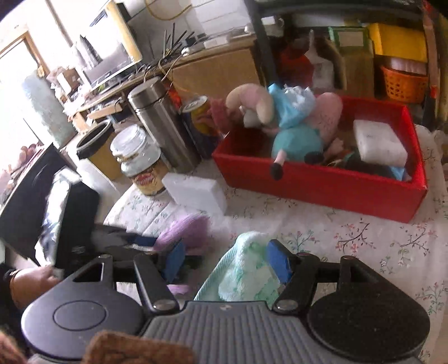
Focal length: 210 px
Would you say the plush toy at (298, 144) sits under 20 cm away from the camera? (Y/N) N
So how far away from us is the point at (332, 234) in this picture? approx. 22.7 cm
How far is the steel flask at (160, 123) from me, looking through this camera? approx. 32.0 cm
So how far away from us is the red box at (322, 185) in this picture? approx. 22.6 cm
